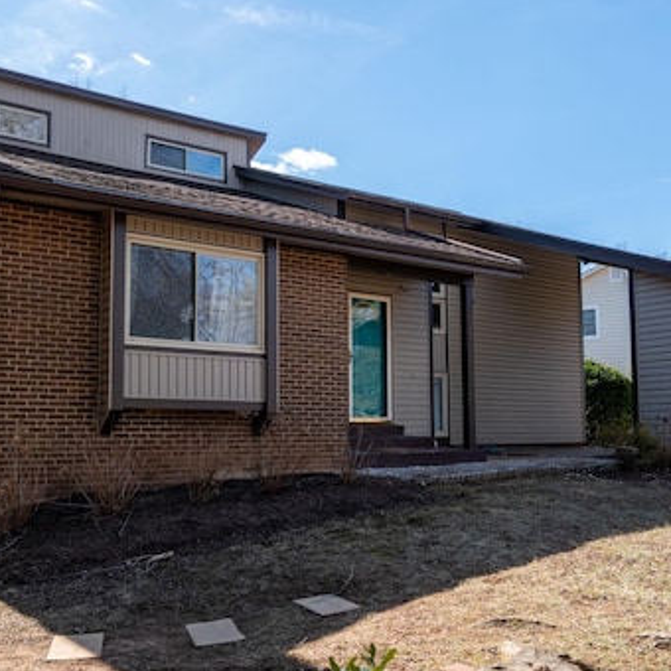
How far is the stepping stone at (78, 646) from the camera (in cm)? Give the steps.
Opposite edges: (47, 649), (103, 645)
True size ≈ 31.4 cm
Size in pixels = √((103 − 47)² + (649 − 645)²) = 56 px
Focal length ≈ 800 px
Distance = focal length × true size / size in pixels = 800 × 31.4 / 56 = 448.6 cm
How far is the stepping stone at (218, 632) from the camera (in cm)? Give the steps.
Opposite edges: (189, 636), (239, 629)
True size ≈ 29.9 cm
Size in pixels = √((239 − 189)² + (636 − 629)²) = 50 px
Distance = focal length × true size / size in pixels = 800 × 29.9 / 50 = 478.4 cm
